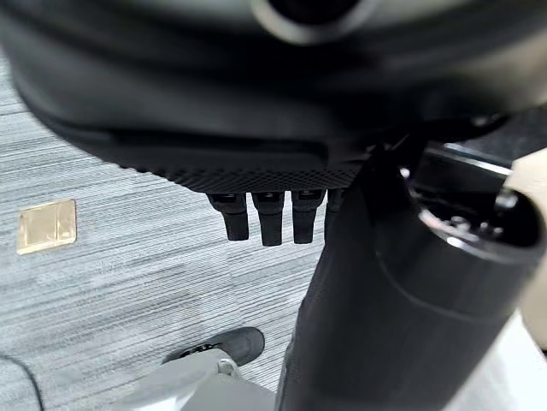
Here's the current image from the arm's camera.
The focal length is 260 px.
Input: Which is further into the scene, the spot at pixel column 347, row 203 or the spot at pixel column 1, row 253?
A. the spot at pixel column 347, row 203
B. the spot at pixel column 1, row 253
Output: B.
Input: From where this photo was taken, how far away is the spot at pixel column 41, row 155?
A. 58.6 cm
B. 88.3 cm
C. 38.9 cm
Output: A.
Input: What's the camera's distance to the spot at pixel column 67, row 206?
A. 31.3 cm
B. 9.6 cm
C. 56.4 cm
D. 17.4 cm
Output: C.
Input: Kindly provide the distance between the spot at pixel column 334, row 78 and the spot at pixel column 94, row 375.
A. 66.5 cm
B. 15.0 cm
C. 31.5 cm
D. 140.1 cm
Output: A.
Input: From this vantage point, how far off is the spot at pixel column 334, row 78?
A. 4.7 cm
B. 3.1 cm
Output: A.
